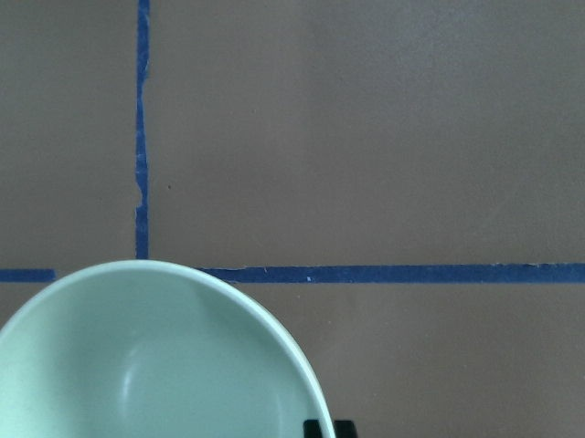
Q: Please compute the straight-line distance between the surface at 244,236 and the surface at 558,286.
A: 0.172 m
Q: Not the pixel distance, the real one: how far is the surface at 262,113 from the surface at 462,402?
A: 0.198 m
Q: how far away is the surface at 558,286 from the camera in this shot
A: 0.212 m
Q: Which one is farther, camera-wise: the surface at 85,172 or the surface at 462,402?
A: the surface at 85,172
